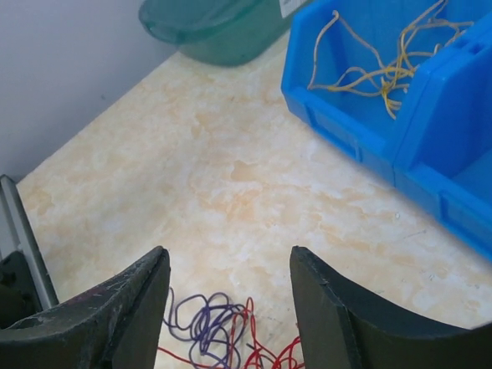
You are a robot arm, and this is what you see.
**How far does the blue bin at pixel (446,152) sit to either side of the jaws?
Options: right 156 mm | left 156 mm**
right 156 mm

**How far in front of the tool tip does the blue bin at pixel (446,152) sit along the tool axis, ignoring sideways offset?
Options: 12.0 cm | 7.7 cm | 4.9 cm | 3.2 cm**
12.0 cm

